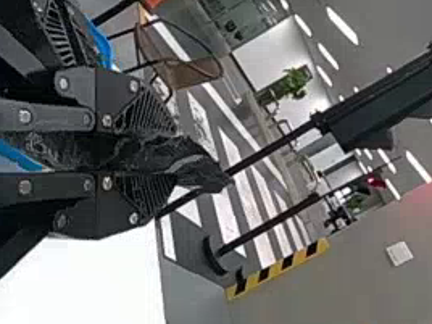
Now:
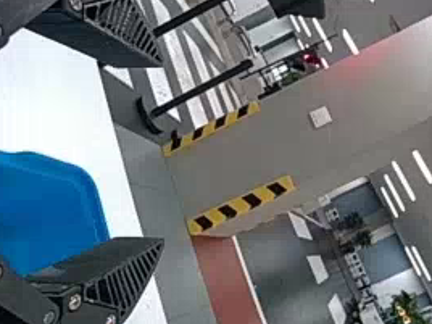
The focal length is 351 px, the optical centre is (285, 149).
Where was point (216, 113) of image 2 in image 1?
[284, 249]
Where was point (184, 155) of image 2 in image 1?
[249, 299]
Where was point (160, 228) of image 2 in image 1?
out of view
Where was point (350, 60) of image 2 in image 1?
[424, 189]
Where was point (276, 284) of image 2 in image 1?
out of view
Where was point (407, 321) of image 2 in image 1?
out of view
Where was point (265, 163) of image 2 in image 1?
[339, 310]
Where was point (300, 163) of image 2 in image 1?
[381, 311]
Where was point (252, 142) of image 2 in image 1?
[323, 284]
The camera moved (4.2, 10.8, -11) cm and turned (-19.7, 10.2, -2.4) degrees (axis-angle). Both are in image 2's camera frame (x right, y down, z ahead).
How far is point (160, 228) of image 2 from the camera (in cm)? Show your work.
Match in image 1: out of view, so can't triangulate
Estimated depth: about 209.1 cm
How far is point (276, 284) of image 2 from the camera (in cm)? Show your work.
Match in image 1: out of view, so can't triangulate
Estimated depth: about 395.2 cm
